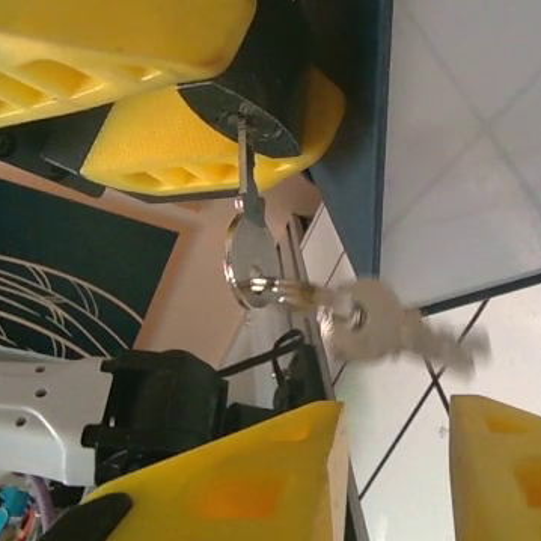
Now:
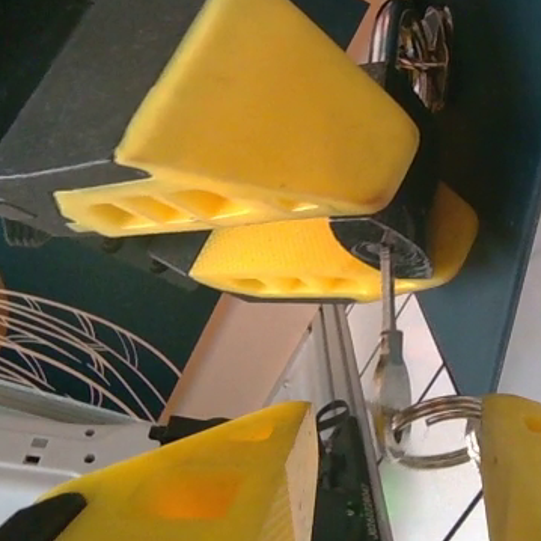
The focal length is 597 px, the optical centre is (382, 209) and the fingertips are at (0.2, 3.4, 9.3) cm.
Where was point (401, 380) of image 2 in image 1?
[263, 239]
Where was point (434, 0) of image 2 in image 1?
out of view
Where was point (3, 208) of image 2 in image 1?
out of view
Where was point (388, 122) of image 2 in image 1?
out of view
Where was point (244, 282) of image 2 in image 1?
[136, 178]
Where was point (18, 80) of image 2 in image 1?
out of view
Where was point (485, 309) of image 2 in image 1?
[362, 186]
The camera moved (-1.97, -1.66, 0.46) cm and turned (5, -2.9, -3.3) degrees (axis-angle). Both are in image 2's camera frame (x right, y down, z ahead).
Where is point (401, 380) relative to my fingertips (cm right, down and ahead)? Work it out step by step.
Match in image 1: (263, 239)
Lens distortion: small
With the camera's turn undone = (263, 239) rotated by (-5, 2.9, 3.3) degrees = (290, 285)
Disparity in x = 290 - 401 = -111 px
Pixels from centre = 290 - 382 = -92 px
Depth = (focal length * move right - pixels from centre * move ahead) / disparity = (597 * (-1.97) - (-92) * 0.46) / (-111) = (-1176.09 - (-42.32)) / (-111) = -1133.77 / (-111) = 10.2 cm
Right of the camera = (x - centre x) * depth / focal length = (401 - 382) * 10.2 / 597 = 0.3 cm
Down from the camera = (y - centre y) * depth / focal length = (380 - 209) * 10.2 / 597 = 2.9 cm
From the fingertips = (right, down, depth) - fingertips = (0.3, 2.9, 10.2) - (0.2, 3.4, 9.3) = (0.1, -0.5, 0.9) cm
Would closing now pinch that exact spot? maybe
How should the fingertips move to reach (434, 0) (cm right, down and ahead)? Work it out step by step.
Match in image 1: out of view, so can't triangulate
Estimated depth ≈ 12.1 cm
Right of the camera = (x - centre x) * depth / focal length = (434 - 382) * 12.1 / 597 = 1.1 cm
Down from the camera = (y - centre y) * depth / focal length = (0 - 209) * 12.1 / 597 = -4.2 cm
From the fingertips = (right, down, depth) - fingertips = (1.1, -4.2, 12.1) - (0.2, 3.4, 9.3) = (0.9, -7.6, 2.8) cm
Would closing now pinch that exact spot? no
